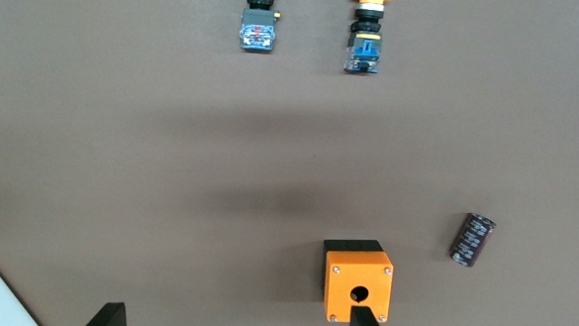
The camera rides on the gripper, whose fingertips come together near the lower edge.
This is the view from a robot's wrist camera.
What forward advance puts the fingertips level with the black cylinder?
294 millimetres
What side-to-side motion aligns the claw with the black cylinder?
263 millimetres right
